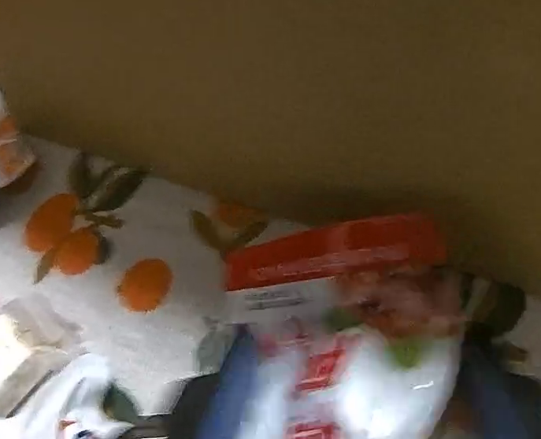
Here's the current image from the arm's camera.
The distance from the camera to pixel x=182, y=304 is 14 centimeters.
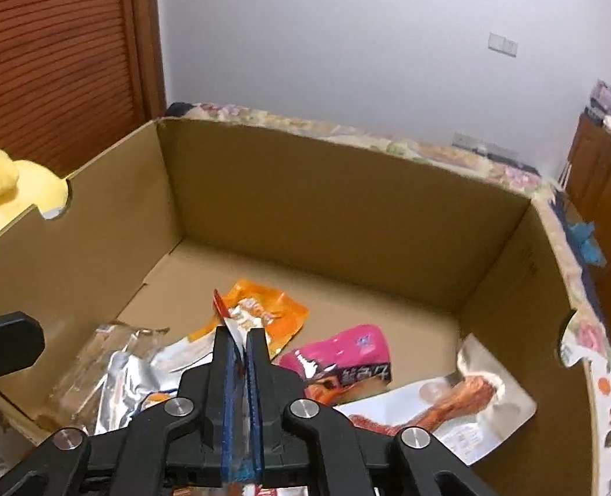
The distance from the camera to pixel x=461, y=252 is 27 centimeters.
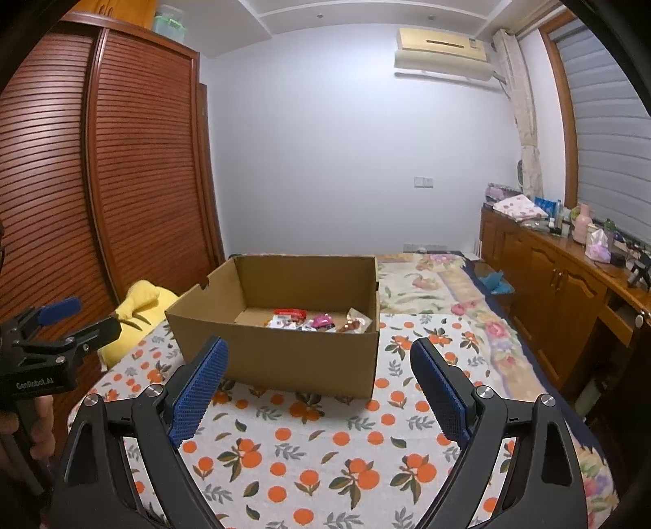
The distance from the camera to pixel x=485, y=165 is 175 centimeters.
